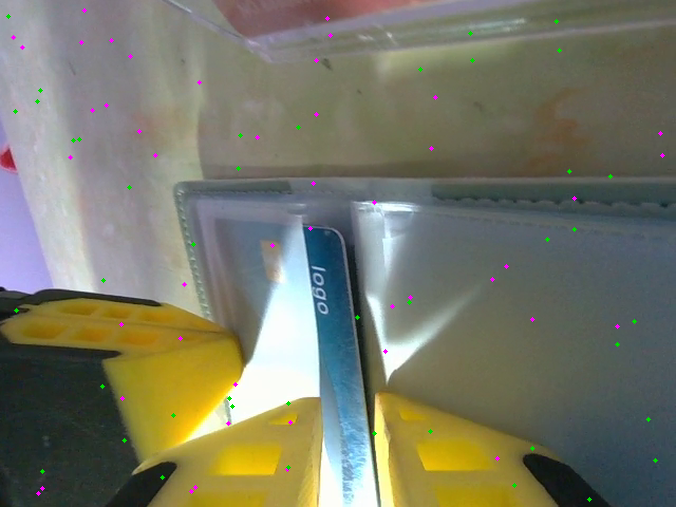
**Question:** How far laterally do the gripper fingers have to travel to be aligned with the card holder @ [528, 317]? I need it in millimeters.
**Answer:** From here, 29 mm to the right.

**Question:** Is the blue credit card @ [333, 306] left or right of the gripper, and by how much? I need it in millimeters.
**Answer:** About 3 mm to the left, I think.

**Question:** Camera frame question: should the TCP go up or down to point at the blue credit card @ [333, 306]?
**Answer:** Shift up, then it points at the blue credit card @ [333, 306].

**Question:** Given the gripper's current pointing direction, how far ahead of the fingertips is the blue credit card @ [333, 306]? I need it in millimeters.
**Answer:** About 9 mm.

